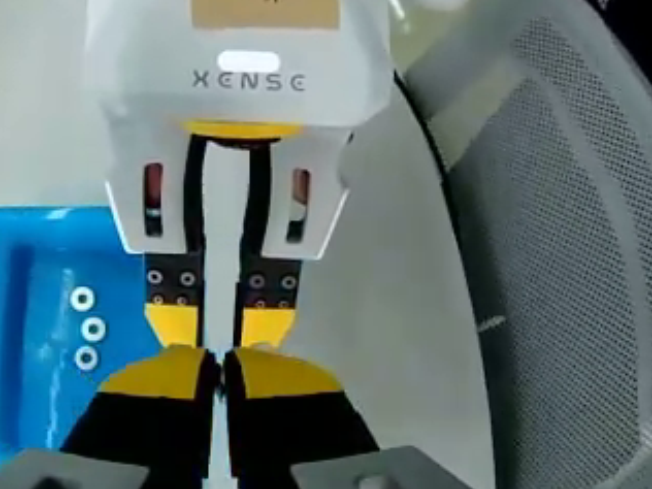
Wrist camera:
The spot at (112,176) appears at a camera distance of 13.5cm.
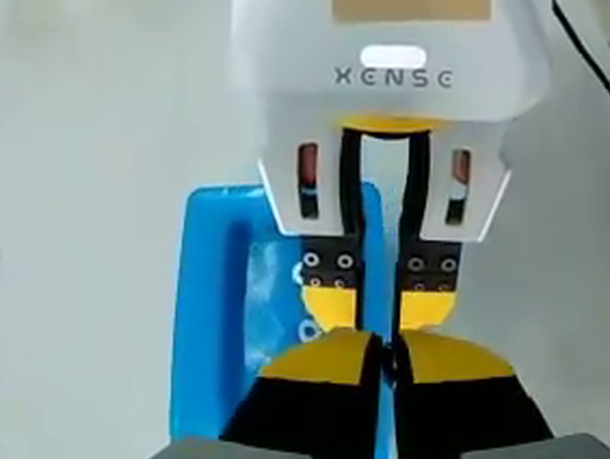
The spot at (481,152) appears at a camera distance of 13.8cm.
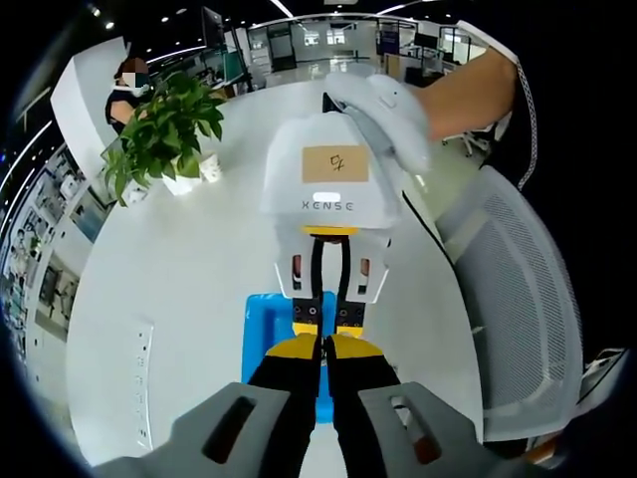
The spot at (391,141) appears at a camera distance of 7.8cm.
